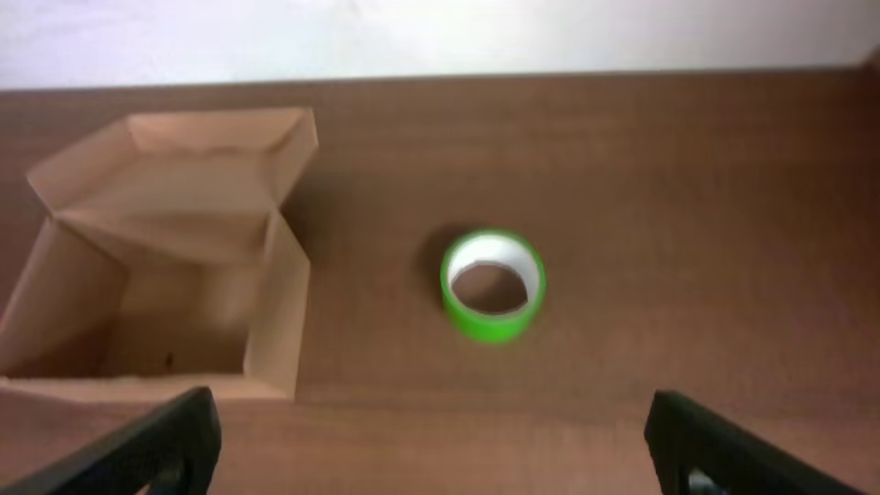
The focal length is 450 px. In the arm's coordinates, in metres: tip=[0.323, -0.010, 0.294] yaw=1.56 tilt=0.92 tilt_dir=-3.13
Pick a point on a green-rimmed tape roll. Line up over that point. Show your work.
Green-rimmed tape roll: pixel (492, 246)
Going straight down, the gripper lands at: (444, 465)
Gap right in the image ≈ 0.046 m
Gap up in the image ≈ 0.183 m
Image right, in the arm's axes = (cos(yaw), sin(yaw)) = (cos(1.56), sin(1.56)) = (0.011, 1.000)
Image up, in the arm's axes = (-sin(yaw), cos(yaw)) = (-1.000, 0.011)
Move = gap right * image right + gap up * image up = 0.046 * (0.011, 1.000) + 0.183 * (-1.000, 0.011) = (-0.182, 0.048) m
Target = tip + move = (0.323, -0.010) + (-0.182, 0.048) = (0.141, 0.038) m
Distance to move = sqrt((-0.182)^2 + 0.048^2) = 0.188 m
Lined up before the move (within 0.02 m)? 0.188 >= 0.02, so no
